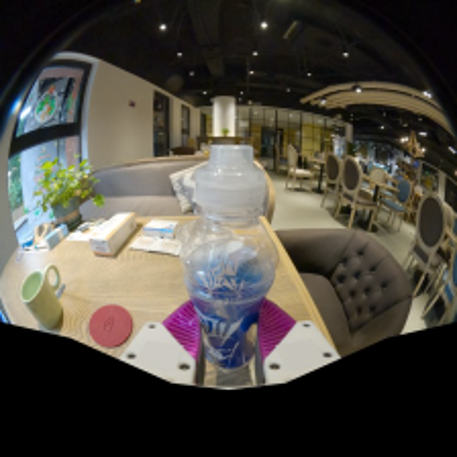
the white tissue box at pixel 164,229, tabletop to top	30 mm
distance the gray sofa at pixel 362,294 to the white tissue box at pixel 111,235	825 mm
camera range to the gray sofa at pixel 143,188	1437 mm
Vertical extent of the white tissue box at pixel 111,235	55 mm
